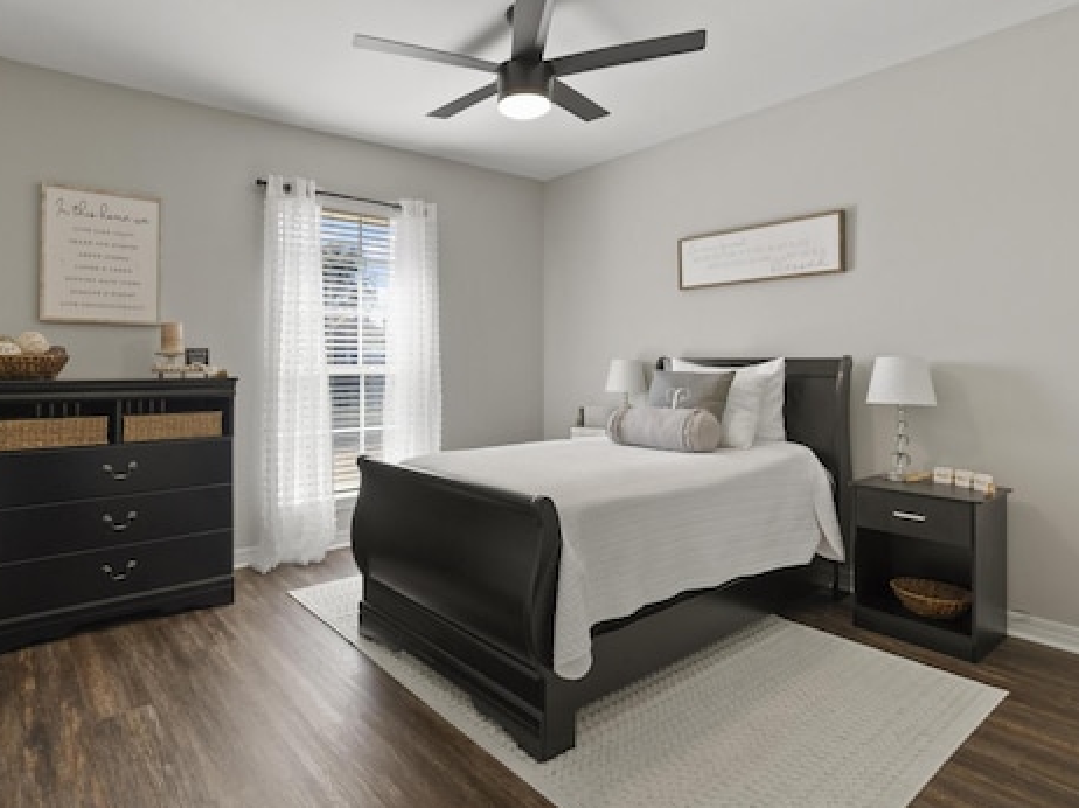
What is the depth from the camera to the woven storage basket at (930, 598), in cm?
286.8
